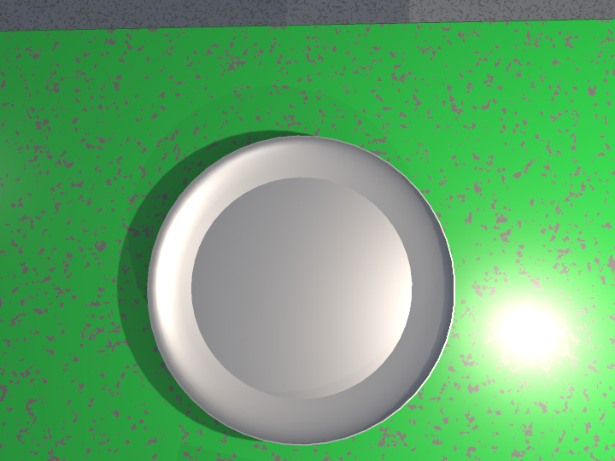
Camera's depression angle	83°
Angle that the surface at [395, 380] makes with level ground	25°
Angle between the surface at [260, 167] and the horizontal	23°
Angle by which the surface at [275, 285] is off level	0°
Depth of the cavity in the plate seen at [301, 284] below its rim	2 cm
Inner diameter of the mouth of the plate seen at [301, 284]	27 cm
